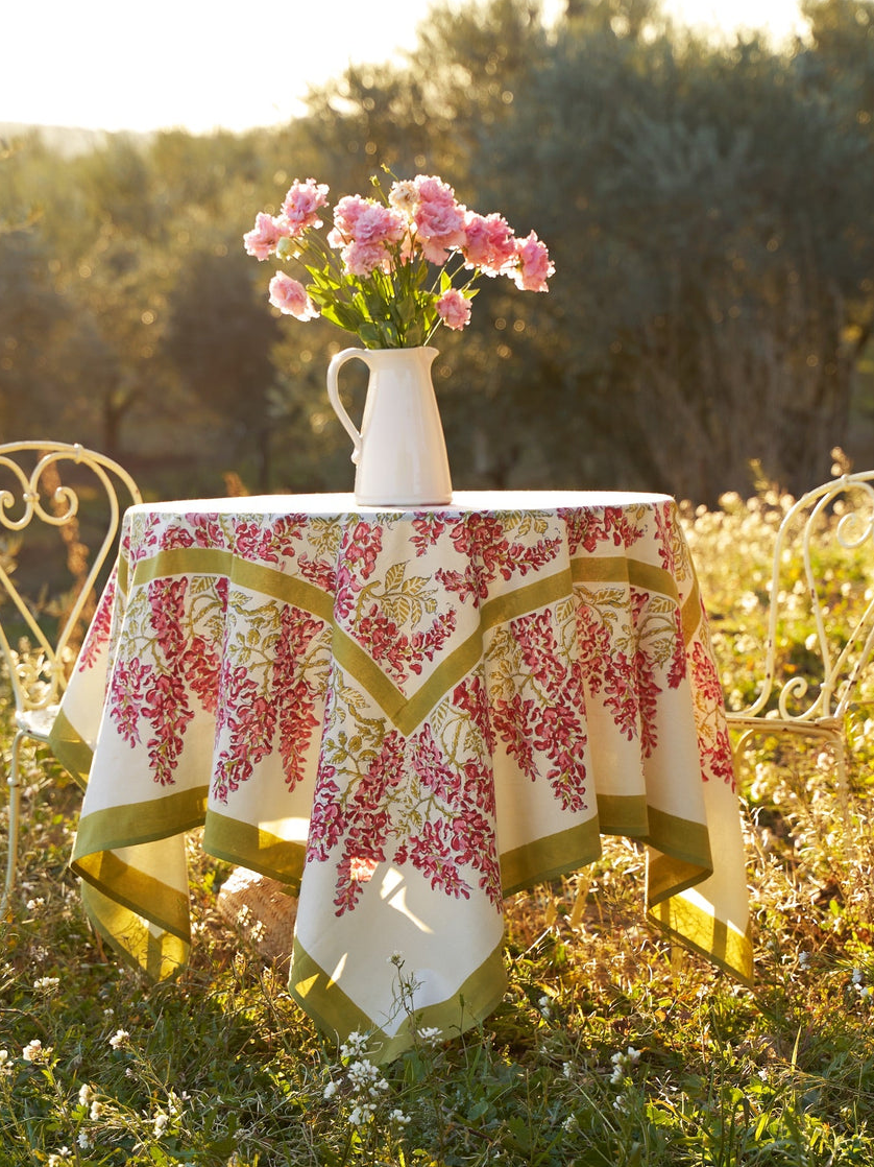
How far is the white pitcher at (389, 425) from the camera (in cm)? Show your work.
Edge pixels: (389, 349), (389, 506)
Physical size ≈ 36.0 cm
Apparent size = 506 - 349 = 157 px
Focal length ≈ 1120 px
Depth = focal length · physical size / apparent size = 1120 · 36.0 / 157 = 256.8 cm
